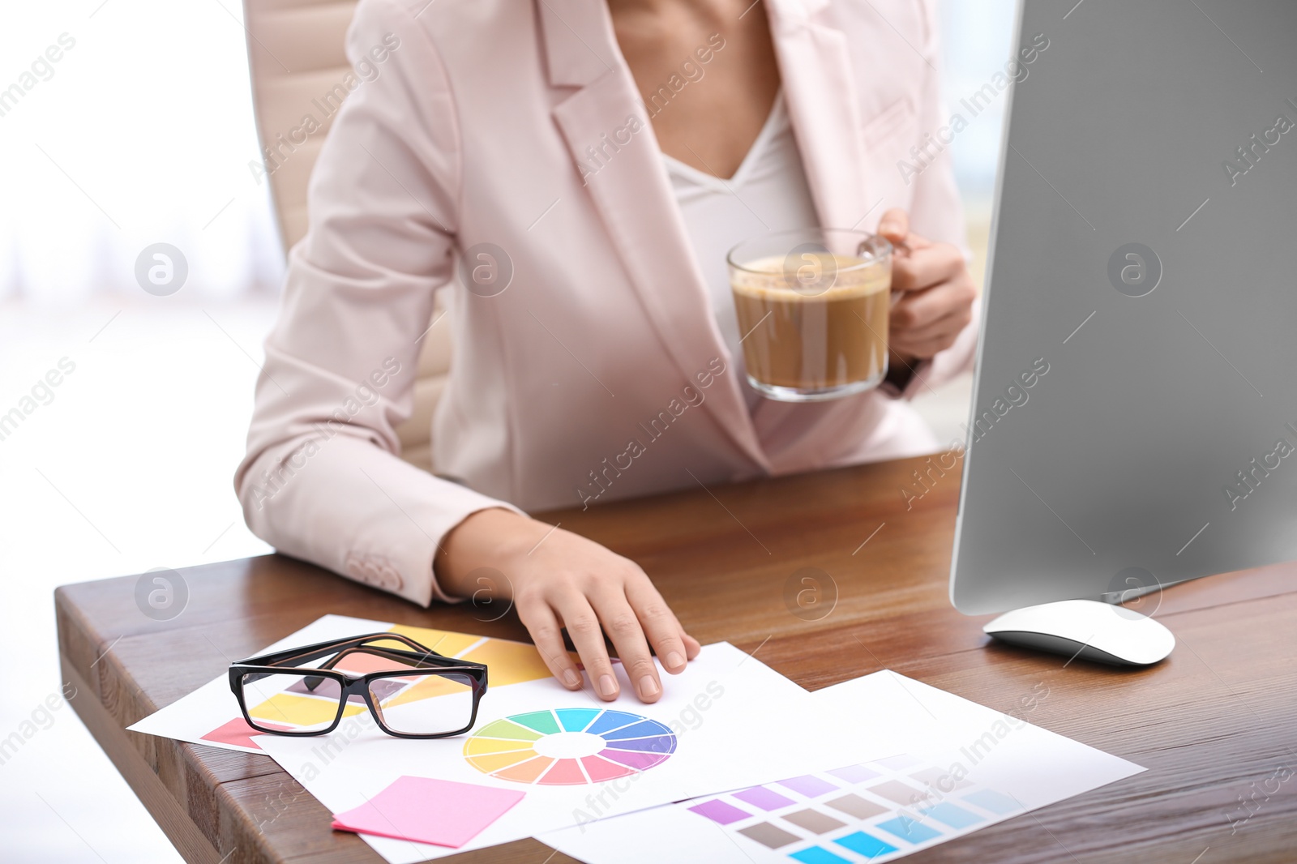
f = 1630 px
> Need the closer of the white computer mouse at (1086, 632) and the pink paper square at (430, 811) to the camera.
pink paper square
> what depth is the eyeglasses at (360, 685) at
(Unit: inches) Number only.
32.1
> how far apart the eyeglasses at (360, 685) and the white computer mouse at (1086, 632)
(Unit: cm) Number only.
38.2
